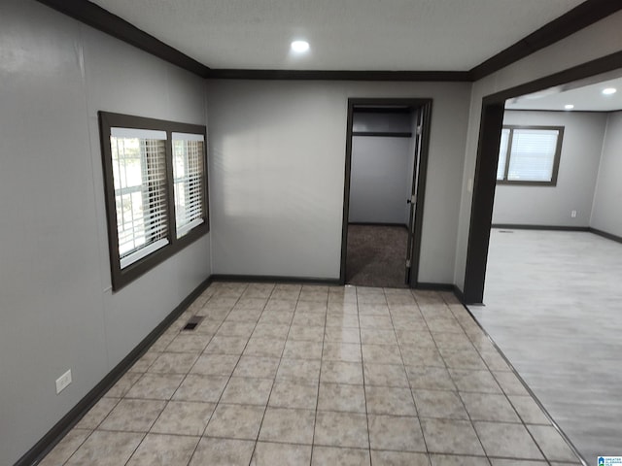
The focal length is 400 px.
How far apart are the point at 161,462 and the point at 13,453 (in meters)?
0.71

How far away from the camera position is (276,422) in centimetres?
247

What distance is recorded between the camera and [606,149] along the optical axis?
7895 millimetres

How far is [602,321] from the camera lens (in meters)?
4.04

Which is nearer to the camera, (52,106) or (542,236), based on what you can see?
(52,106)

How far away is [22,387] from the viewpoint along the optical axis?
2014 mm

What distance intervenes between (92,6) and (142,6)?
0.28 meters

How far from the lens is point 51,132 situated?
7.07 ft

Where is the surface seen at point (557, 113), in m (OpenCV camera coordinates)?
(4.94, -2.41, 8.00)

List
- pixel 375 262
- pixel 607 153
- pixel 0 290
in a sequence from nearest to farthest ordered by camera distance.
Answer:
pixel 0 290, pixel 375 262, pixel 607 153

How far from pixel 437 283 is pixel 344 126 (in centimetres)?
219

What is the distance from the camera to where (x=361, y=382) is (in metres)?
2.91

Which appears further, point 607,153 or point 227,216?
point 607,153

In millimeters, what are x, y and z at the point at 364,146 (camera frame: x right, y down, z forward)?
(1142, -1842, 8445)

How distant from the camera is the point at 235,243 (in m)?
4.93

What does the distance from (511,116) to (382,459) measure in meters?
7.87

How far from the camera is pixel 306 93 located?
14.8ft

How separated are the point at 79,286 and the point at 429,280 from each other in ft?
12.2

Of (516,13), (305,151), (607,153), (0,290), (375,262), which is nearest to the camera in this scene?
(0,290)

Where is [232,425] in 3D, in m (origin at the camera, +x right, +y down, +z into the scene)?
(-0.48, 1.18, 2.44)

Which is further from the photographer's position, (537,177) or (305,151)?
(537,177)

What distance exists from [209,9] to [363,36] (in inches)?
45.3

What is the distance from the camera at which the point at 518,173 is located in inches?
328
